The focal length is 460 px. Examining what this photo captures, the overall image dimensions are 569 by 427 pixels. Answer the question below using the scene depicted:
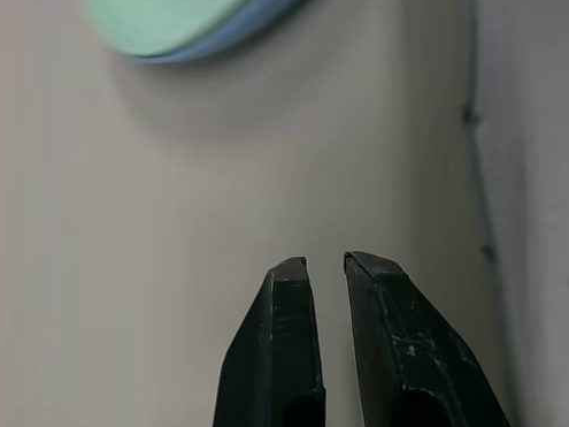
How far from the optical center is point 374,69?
134 mm

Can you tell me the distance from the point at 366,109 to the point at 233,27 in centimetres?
6.4

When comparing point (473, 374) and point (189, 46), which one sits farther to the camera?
point (189, 46)

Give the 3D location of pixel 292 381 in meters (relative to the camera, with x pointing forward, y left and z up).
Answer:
(0.062, -0.001, -0.023)

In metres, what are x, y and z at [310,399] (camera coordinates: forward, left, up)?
(0.061, -0.004, -0.025)

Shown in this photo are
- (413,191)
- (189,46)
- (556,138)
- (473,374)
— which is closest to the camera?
(473,374)

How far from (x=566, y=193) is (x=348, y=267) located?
0.048 m

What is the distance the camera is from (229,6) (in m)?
0.161

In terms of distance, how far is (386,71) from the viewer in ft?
0.431

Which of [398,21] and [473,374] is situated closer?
[473,374]

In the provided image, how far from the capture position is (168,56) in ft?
0.643

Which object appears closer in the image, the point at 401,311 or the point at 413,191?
the point at 401,311

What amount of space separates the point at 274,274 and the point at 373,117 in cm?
6.8

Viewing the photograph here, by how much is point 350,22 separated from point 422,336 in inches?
4.14

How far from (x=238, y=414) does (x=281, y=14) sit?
13.8 cm

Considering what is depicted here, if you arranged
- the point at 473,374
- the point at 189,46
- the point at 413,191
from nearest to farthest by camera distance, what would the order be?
the point at 473,374 < the point at 413,191 < the point at 189,46

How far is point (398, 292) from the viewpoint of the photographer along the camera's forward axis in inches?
3.08

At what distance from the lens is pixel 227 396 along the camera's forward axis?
6.3cm

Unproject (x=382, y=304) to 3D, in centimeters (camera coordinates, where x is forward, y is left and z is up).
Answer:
(7.5, -1.6, -1.5)

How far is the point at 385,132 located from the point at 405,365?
0.080m

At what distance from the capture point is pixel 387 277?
0.082 metres

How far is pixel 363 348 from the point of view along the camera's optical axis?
8.3cm

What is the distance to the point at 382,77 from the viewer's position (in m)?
0.132
